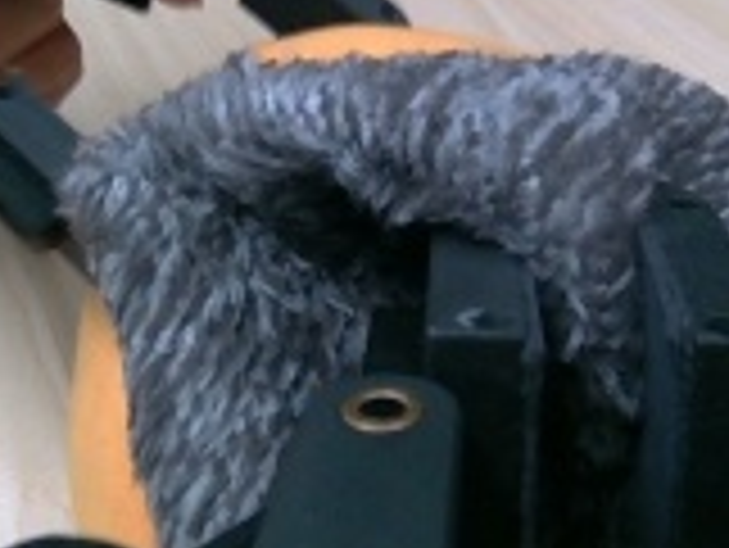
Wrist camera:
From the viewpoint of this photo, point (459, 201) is 8.9 centimetres away.
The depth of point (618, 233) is 8.7 centimetres.
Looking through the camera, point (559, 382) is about 8.6 centimetres away.
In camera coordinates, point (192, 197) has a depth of 10.9 centimetres.
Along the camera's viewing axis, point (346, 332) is 9.7 centimetres out.
